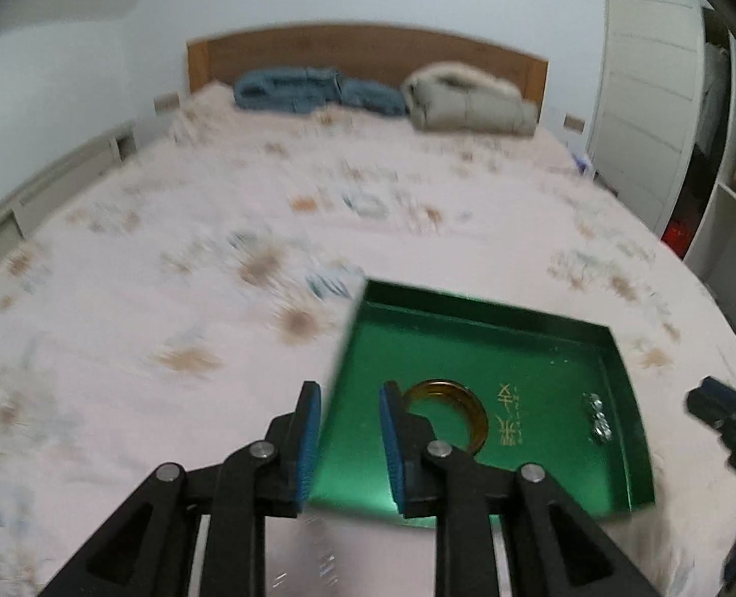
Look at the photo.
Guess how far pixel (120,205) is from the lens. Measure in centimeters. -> 52.7 cm, roughly.
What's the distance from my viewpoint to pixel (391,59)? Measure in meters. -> Roughly 1.173 m.
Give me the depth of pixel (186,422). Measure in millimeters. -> Maybe 214 mm.
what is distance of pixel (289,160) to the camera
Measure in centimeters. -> The depth is 70.5 cm.
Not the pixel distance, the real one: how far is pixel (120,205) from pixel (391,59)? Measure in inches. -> Around 51.9 in.
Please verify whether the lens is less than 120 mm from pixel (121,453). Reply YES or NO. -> NO
